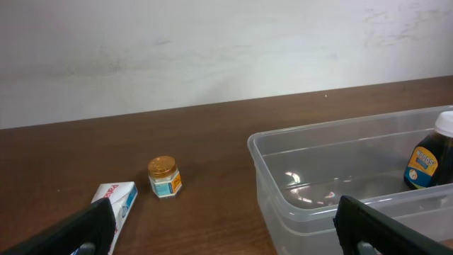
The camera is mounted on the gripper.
Would you say the bottle near (428, 173) is left or right of the gripper? Answer in JSON.
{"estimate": "right"}
sideways move needed to align with the box near (321, 161) (centimetres)? Answer in JSON. Count right as positive.
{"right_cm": 13.3}
Can you see if the jar near (164, 176) is left of the fingertips? Answer in JSON.
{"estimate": true}
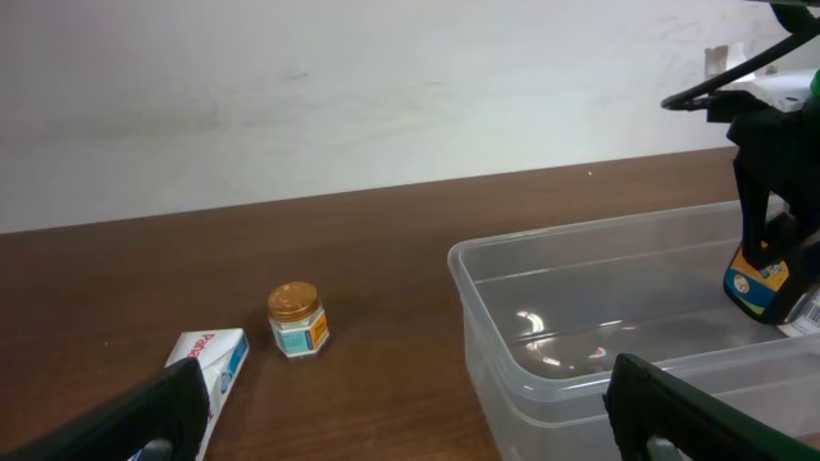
Would you say the jar is left or right of the gripper? Answer in JSON.
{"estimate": "left"}
sideways move needed to align with the box near (584, 292) (centimetres)? Answer in JSON. Use signs: + is right.
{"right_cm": 13.5}
